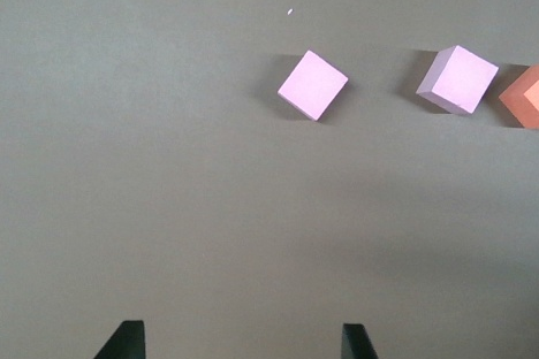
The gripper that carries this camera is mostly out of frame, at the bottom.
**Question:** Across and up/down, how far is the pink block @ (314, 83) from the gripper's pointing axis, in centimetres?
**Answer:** 6.3 centimetres to the right / 15.4 centimetres up

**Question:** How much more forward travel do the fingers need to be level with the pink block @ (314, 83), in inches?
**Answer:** around 15.4 inches

